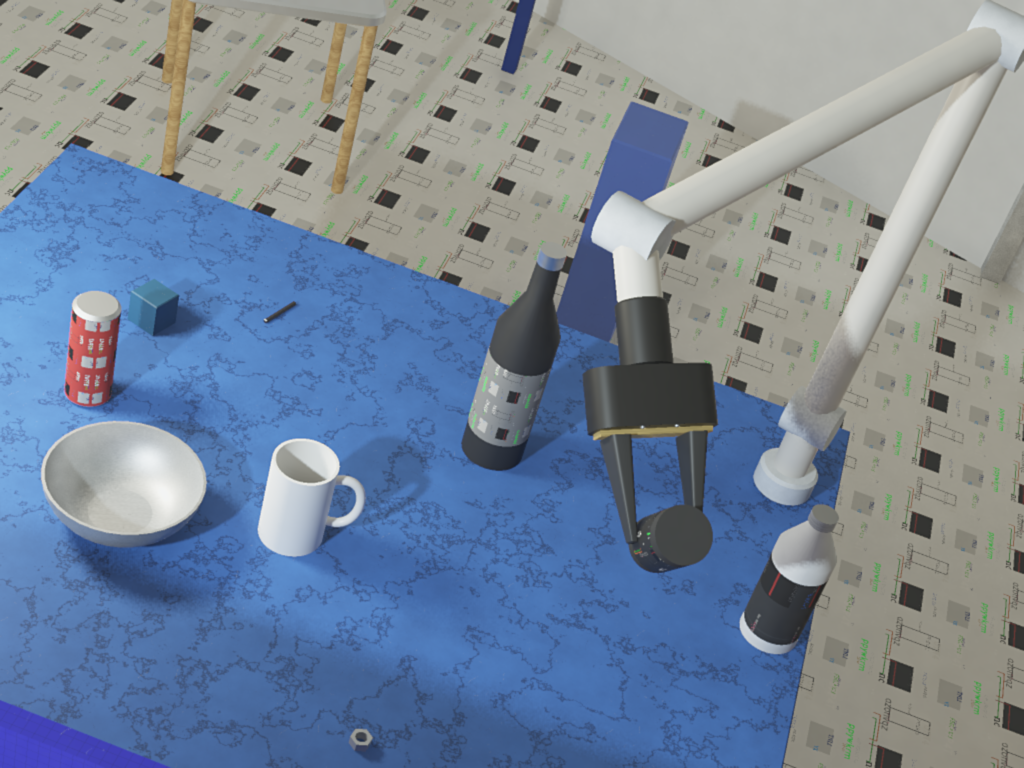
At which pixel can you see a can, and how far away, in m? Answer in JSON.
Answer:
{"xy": [92, 348], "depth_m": 1.929}

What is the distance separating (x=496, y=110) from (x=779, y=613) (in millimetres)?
2665

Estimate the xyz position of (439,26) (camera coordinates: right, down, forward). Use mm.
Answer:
(-193, -953, 4642)

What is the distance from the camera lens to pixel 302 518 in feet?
6.076

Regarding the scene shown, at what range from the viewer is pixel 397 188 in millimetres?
4010

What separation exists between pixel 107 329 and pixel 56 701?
1.446 ft

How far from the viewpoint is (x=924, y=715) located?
10.256ft

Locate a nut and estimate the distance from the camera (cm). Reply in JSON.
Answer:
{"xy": [363, 736], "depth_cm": 172.1}

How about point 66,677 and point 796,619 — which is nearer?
point 66,677

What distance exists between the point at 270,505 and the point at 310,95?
2.521 m

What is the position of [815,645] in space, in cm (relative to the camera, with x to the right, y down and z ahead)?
(55.7, 48.0, 319.6)

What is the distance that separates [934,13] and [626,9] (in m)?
0.872

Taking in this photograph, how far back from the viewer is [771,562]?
189.8 centimetres

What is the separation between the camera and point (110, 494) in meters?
1.888

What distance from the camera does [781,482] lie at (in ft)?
6.977

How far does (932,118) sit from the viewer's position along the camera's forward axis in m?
4.262

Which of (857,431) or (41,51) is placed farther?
(41,51)

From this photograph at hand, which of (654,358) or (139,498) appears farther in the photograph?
(139,498)

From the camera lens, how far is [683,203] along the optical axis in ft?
5.520
